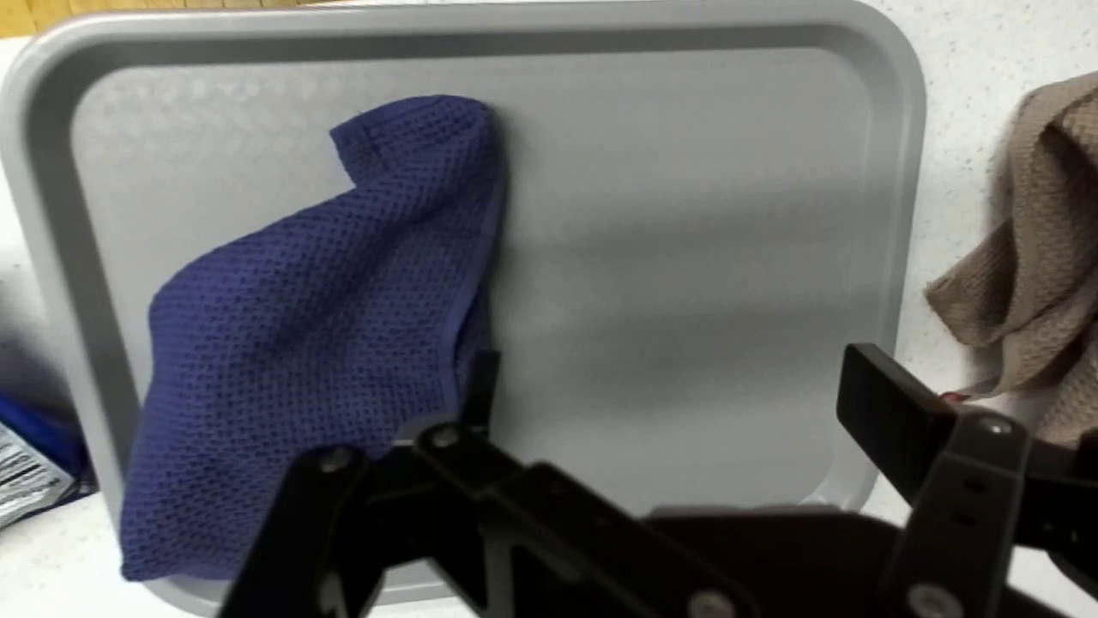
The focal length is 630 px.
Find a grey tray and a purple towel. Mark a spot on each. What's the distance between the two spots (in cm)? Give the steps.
Grey tray: at (710, 121), depth ≈ 30.8 cm
Purple towel: at (318, 324), depth ≈ 27.2 cm
Gap in the image plane ≈ 20.5 cm
Depth gap = 30.8 - 27.2 = 3.6 cm
Total distance = √(gap in the image plane² + depth gap²) = √(20.5² + 3.6²) = 20.8 cm
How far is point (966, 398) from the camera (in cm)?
37.2
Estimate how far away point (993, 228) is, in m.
0.347
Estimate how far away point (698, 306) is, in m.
0.337
